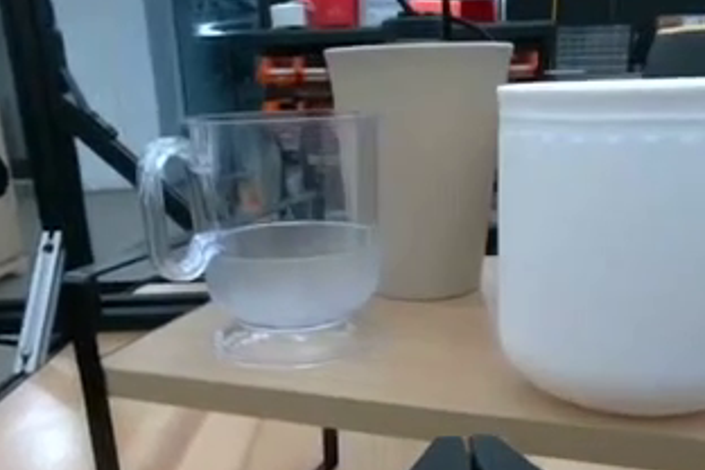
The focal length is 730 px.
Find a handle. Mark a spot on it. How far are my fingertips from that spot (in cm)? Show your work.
Where the fingertips would meet: pixel (463, 463), depth ≈ 10.9 cm
Handle: pixel (179, 267), depth ≈ 23.8 cm
Ahead = object depth - fingertip depth = 23.8 - 10.9 = 12.9 cm
Right of the fingertips ≈ -8.0 cm
Down from the fingertips ≈ -4.2 cm
Total distance = sqrt(ahead^2 + right^2 + down^2) = sqrt(12.9^2 + (-8.0)^2 + (-4.2)^2) = 15.7 cm
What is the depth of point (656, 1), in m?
4.122
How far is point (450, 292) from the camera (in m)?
0.328
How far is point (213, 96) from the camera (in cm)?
489.5
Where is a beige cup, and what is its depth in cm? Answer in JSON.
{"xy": [416, 84], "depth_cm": 28.7}
